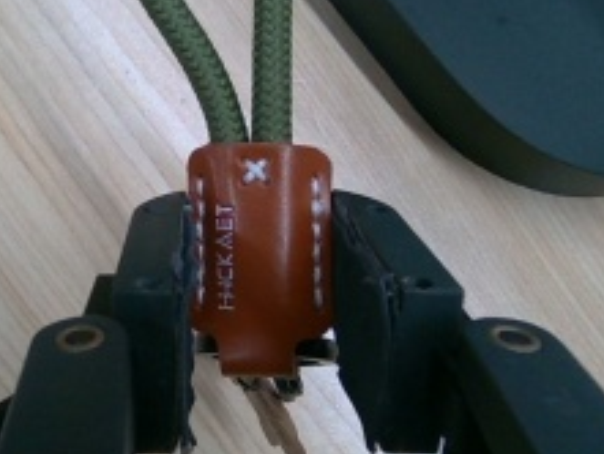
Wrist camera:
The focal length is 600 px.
Operator: I'd like to know which is nearer the camera: pixel (66, 348) or pixel (474, 277).
Robot: pixel (66, 348)
Operator: I'd like to know which is nearer the camera: pixel (209, 225) or pixel (375, 61).
Robot: pixel (209, 225)
Operator: I'd like to know which is nearer the camera: pixel (181, 236) or pixel (121, 94).
Robot: pixel (181, 236)
Operator: What is the depth value of pixel (523, 310), in inches?
Robot: 8.7
Operator: Straight-line distance, pixel (121, 94) to pixel (209, 225), in inches?
Robot: 5.1
Operator: What is the distance between pixel (523, 310) and pixel (474, 277), measured point to point, in inches?
Robot: 0.8
